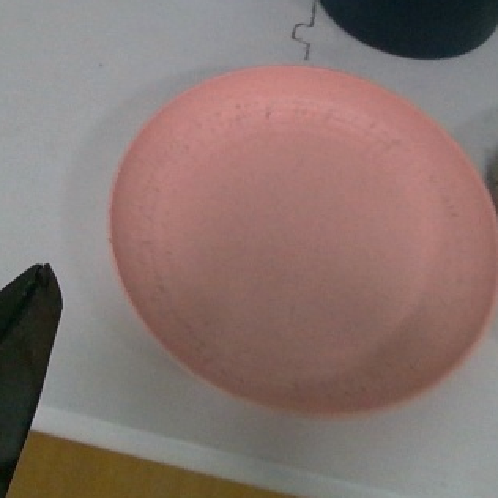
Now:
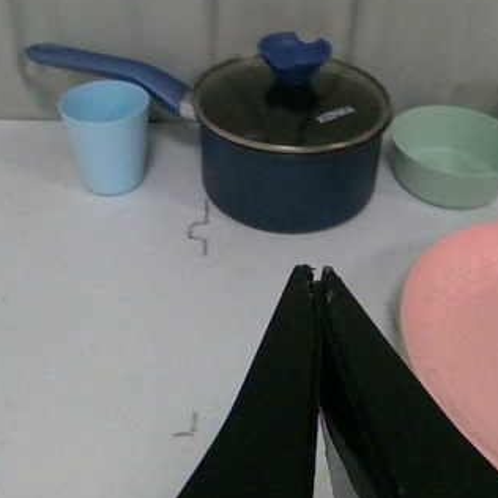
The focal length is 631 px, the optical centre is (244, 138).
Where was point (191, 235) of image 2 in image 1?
[294, 36]
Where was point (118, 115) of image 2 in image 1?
out of view
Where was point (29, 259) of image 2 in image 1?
[126, 28]
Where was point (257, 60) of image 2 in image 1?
out of view
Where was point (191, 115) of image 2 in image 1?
out of view
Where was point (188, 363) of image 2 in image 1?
[275, 166]
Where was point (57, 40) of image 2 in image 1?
out of view
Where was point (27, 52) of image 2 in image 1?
out of view
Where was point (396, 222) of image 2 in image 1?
out of view
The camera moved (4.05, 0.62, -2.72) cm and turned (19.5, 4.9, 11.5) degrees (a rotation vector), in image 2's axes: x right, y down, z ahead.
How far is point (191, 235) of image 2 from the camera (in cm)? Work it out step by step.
In image 1: (294, 36)
Lens distortion: small
Without the rotation = (294, 36) rotated by (-19.5, -4.9, -11.5) degrees = (240, 249)
Shift in x = 240 - 191 = 49 px
Pixels from centre = 240 - 244 = -4 px
Depth = (focal length * move right - pixels from centre * move ahead) / shift = (631 * 4.05 - (-4) * (-2.72)) / 49 = (2555.55 - 10.88) / 49 = 2544.67 / 49 = 51.9 cm
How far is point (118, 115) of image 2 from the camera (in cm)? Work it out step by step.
In image 1: out of view, so can't triangulate
Estimated depth ~ 57.1 cm
